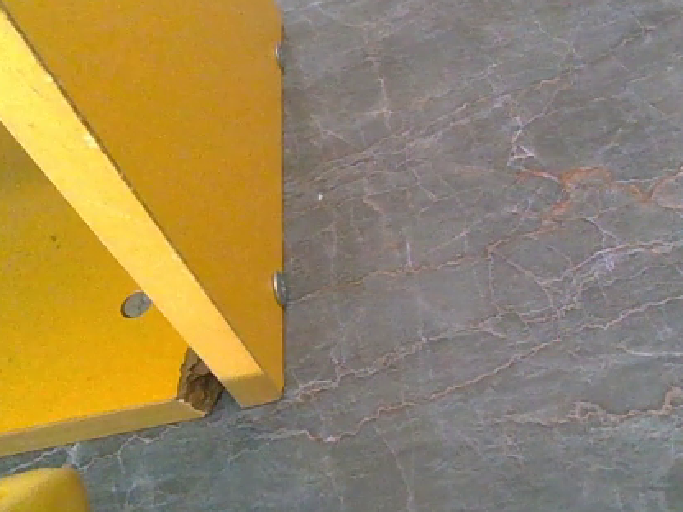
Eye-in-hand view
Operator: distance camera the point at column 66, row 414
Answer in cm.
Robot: 19
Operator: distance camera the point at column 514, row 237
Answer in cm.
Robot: 20
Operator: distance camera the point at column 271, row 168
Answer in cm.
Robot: 23
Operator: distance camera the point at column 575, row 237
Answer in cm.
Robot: 19
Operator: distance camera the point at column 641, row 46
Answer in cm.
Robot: 24
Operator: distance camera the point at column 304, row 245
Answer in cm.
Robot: 22
